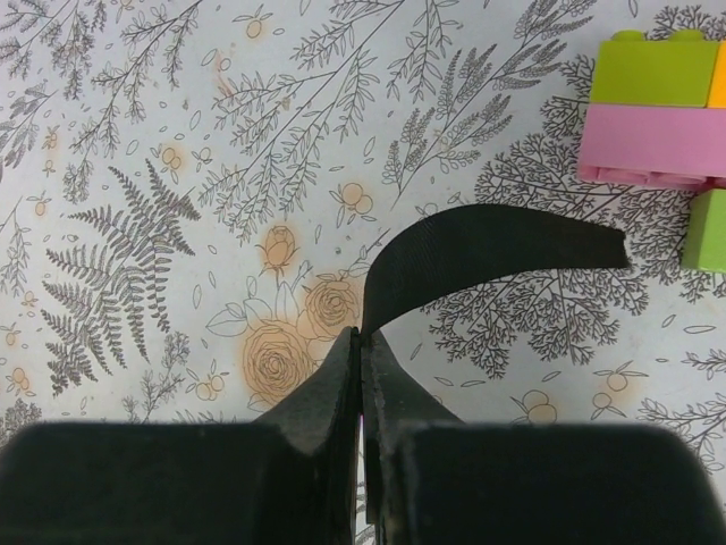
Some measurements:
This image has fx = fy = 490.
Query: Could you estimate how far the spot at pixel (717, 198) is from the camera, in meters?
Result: 0.146 m.
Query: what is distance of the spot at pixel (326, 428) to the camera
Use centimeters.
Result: 7.4 cm, roughly.
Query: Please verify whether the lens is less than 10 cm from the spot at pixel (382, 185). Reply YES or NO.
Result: NO.
